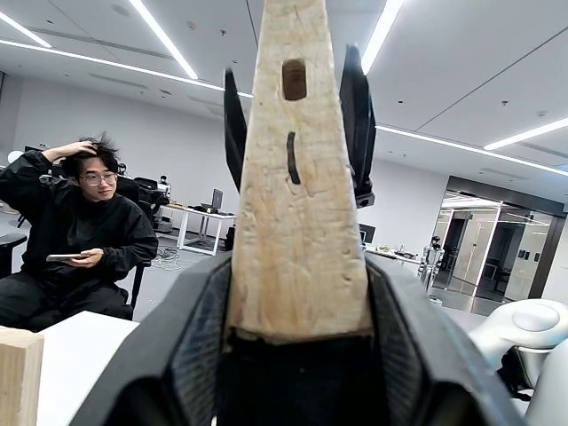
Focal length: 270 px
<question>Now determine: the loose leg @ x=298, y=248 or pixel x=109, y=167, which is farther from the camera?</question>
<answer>pixel x=109, y=167</answer>
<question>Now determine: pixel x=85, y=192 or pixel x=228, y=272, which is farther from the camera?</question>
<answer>pixel x=85, y=192</answer>
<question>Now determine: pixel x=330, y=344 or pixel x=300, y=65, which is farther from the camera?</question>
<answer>pixel x=300, y=65</answer>
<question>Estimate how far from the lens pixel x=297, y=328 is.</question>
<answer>70 millimeters</answer>
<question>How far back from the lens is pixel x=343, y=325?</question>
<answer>70 millimeters</answer>
